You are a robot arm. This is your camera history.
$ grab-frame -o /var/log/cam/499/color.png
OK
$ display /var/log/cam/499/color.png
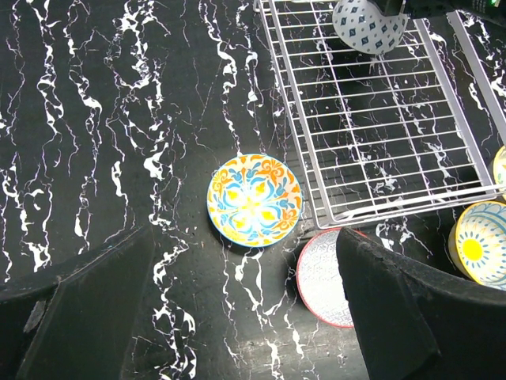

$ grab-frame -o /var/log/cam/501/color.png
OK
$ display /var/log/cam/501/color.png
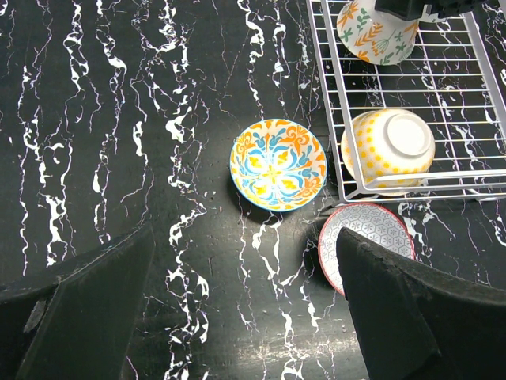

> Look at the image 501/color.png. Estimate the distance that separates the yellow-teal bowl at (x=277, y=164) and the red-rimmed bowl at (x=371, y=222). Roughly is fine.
14 cm.
